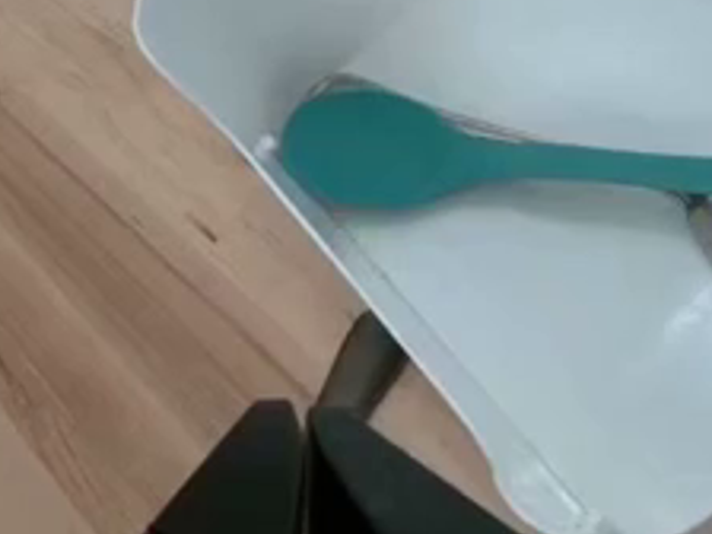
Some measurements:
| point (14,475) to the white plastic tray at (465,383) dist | 0.16 m |
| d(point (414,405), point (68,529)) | 0.12 m |
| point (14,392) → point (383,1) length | 0.18 m |
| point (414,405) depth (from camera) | 0.29 m |
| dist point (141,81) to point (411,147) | 0.13 m |
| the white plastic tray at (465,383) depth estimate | 0.28 m |
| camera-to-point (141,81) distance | 0.38 m |
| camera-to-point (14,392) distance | 0.35 m |
